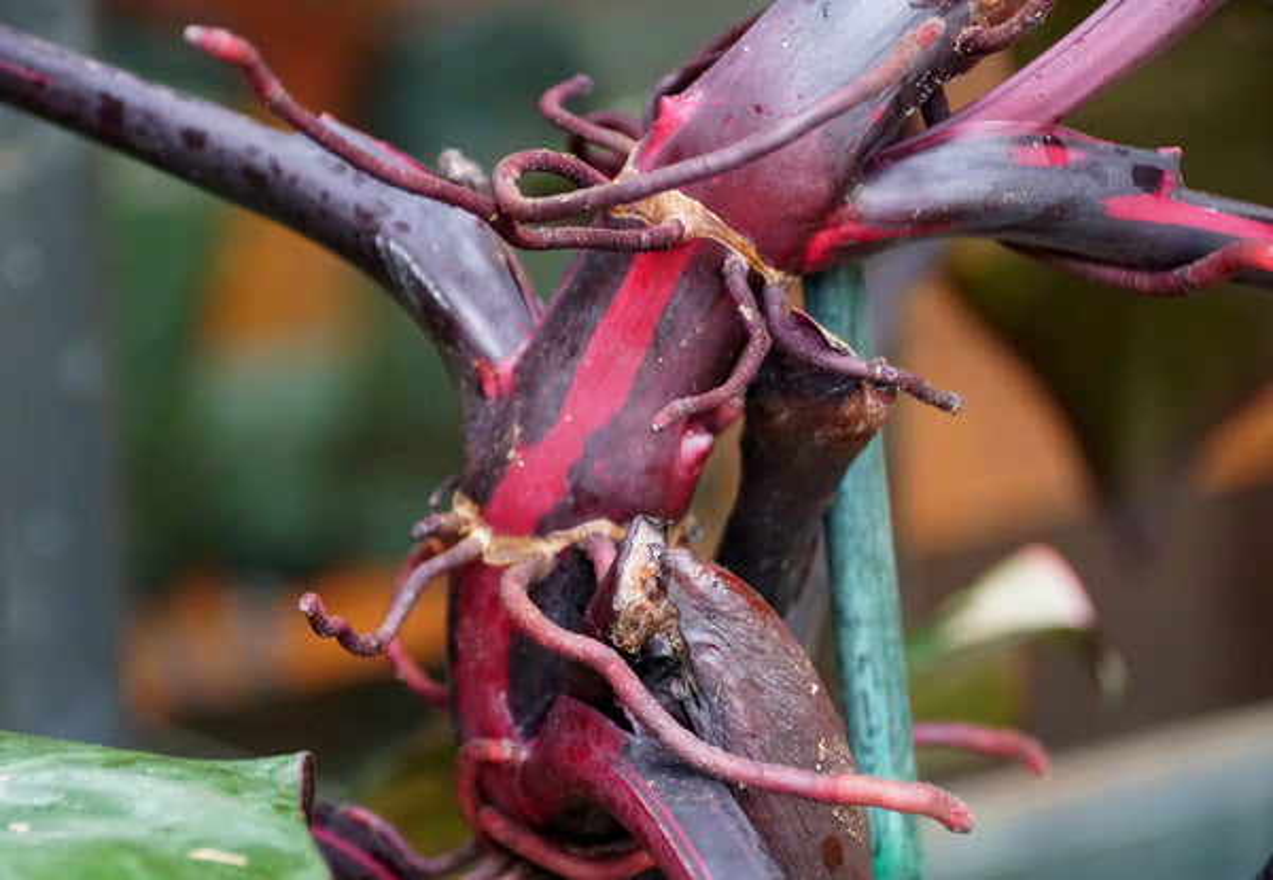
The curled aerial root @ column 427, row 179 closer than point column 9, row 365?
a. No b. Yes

b

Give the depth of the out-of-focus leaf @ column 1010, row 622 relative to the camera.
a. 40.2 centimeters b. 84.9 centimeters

a

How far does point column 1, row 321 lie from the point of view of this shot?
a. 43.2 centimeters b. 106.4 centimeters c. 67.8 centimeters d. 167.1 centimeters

a

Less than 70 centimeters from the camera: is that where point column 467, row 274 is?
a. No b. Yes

b

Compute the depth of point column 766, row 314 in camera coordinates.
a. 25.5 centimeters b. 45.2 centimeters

a

